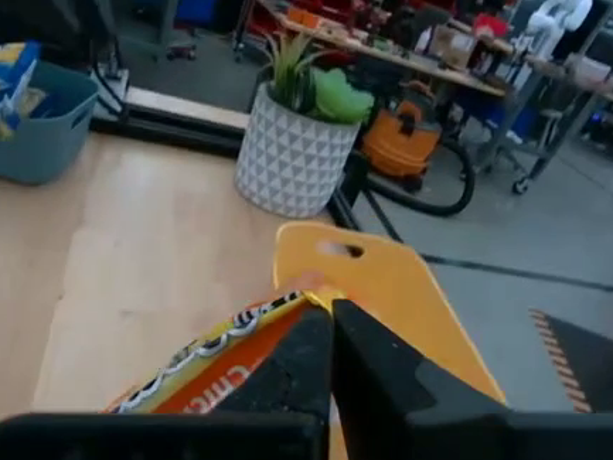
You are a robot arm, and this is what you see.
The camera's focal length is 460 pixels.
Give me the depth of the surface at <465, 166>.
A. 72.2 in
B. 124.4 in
B.
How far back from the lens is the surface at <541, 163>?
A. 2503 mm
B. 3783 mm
B.
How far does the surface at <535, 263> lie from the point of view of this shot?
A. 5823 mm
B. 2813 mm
B.
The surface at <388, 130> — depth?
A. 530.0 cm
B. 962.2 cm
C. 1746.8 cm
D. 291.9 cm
D.
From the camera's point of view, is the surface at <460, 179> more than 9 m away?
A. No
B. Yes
A.
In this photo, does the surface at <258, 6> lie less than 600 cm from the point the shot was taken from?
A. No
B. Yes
B.
